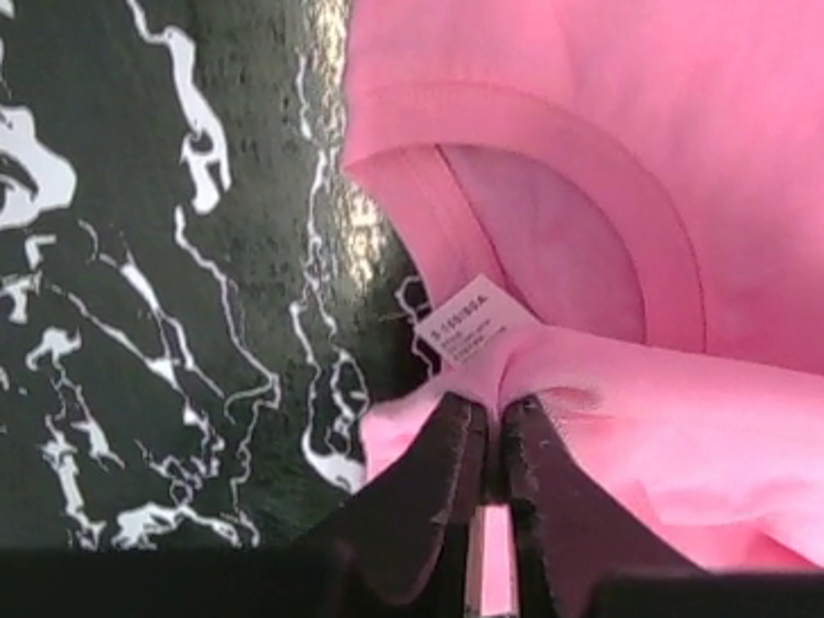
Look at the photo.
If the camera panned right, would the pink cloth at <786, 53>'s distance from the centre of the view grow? no
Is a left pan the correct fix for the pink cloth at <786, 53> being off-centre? no
